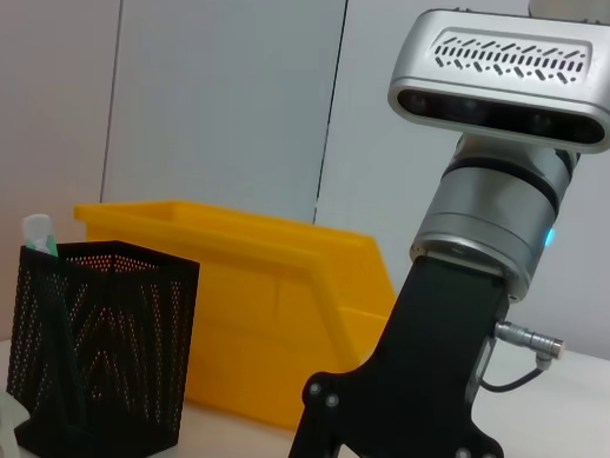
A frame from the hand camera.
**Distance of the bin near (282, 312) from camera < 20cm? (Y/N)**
N

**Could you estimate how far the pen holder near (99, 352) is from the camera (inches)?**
Its depth is about 14.3in.

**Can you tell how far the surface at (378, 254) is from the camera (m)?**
Its depth is about 0.567m.

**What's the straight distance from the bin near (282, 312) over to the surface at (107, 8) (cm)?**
About 31.0cm.

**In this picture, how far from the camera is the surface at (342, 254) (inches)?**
Roughly 22.4in from the viewpoint.

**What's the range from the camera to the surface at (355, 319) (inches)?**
Looks like 22.2in.

